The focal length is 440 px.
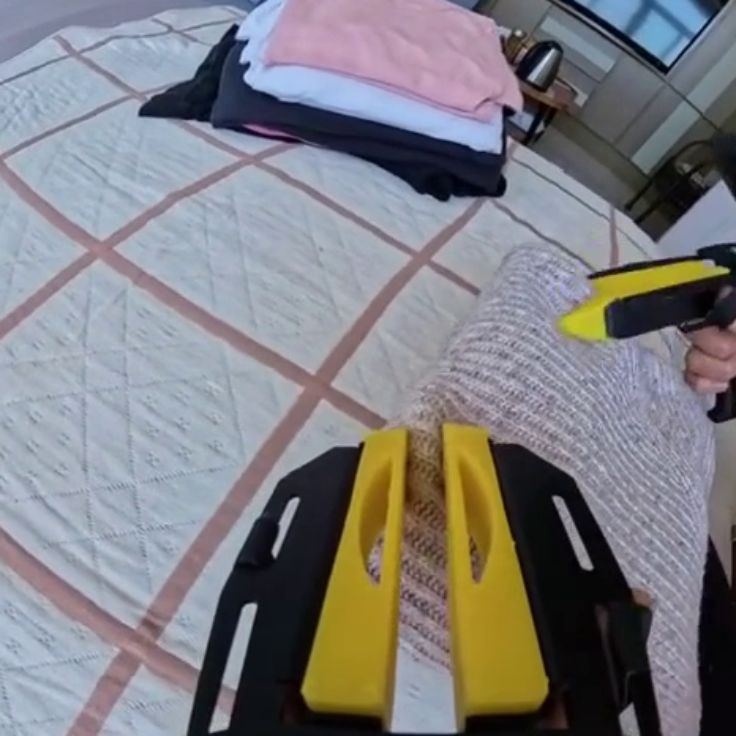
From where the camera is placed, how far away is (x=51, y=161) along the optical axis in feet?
1.165

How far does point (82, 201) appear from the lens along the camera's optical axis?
33.7 centimetres

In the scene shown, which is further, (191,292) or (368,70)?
(368,70)

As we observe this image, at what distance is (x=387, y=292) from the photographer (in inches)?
15.07

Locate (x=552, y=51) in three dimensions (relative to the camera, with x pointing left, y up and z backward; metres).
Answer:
(-0.822, 1.551, -1.731)

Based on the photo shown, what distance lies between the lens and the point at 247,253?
1.172 ft

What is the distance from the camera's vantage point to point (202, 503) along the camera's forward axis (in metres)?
0.233

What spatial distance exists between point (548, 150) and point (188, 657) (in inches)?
130.91

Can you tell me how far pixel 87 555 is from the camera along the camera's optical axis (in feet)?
0.641

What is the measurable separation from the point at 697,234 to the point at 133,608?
2.319 m

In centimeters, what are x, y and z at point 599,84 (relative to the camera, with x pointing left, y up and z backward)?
(-170.3, 227.5, -280.0)

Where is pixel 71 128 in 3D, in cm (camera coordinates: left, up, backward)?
(32.2, 27.0, -39.2)

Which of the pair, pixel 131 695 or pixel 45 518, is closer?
pixel 131 695

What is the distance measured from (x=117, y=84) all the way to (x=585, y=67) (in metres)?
3.617

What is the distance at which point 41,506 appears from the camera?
200 mm

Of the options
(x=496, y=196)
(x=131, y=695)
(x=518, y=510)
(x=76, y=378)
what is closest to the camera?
(x=518, y=510)

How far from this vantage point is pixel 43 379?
0.241m

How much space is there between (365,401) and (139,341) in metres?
0.160

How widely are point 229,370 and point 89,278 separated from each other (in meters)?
0.135

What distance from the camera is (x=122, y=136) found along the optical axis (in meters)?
0.406

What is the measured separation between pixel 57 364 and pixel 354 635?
0.276m

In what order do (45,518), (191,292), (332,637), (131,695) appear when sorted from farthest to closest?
(191,292)
(45,518)
(131,695)
(332,637)

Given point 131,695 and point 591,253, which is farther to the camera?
point 591,253
